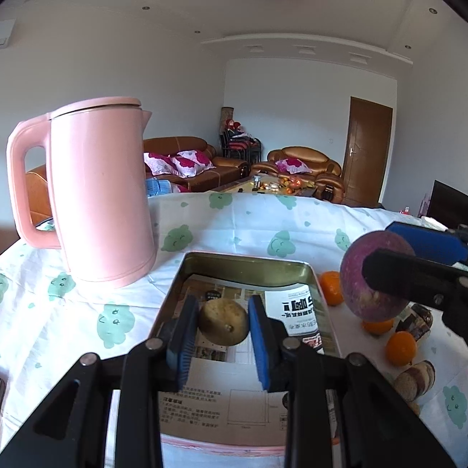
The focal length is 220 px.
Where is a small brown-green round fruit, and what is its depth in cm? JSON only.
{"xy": [224, 323], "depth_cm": 10.5}
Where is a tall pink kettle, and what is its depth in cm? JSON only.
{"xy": [100, 191], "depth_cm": 20.6}
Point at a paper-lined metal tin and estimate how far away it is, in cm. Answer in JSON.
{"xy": [247, 260], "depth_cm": 25.6}
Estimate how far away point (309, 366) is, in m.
0.064
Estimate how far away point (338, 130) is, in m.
3.320
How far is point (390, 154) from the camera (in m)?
3.018
